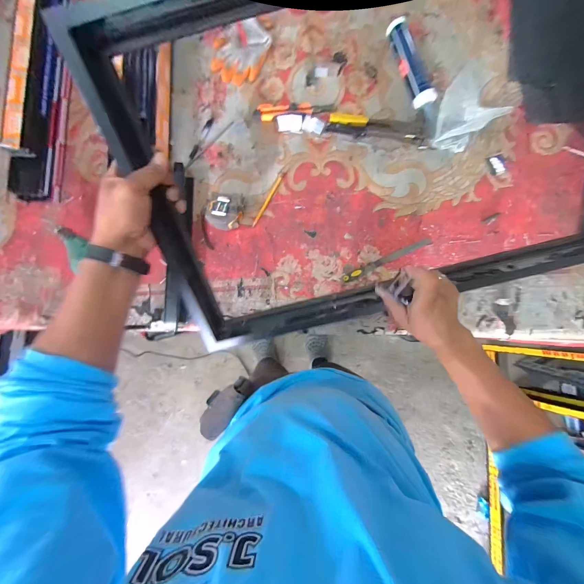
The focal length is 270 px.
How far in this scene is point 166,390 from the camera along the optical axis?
4.560ft

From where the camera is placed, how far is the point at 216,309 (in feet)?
1.475

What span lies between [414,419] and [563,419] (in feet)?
2.325

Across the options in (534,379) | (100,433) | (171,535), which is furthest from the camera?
(534,379)

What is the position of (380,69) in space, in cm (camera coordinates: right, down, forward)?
(23.2, -58.0, 70.3)

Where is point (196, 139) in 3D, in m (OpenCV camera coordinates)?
(-0.246, -0.392, 0.692)

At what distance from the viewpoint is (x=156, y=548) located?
20.5 centimetres

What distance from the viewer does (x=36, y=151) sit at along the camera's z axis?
24.92 inches

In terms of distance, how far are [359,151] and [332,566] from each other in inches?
29.09

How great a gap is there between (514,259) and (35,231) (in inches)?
40.58

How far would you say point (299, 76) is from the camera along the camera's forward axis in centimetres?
70.3

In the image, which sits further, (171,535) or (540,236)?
(540,236)

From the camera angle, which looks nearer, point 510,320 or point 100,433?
point 100,433

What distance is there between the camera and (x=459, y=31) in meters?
0.703

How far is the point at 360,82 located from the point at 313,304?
24.34 inches

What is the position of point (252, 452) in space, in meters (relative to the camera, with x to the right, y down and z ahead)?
(-0.048, 0.194, 0.327)

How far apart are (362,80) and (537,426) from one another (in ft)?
2.625

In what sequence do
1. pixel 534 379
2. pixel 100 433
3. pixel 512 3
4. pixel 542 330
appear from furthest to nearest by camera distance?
1. pixel 534 379
2. pixel 512 3
3. pixel 542 330
4. pixel 100 433

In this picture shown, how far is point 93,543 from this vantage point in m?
0.222

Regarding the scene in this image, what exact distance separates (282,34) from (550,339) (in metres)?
1.000

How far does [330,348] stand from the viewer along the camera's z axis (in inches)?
54.80

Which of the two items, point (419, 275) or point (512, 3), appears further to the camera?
point (512, 3)

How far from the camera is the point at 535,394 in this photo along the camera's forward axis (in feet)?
4.027
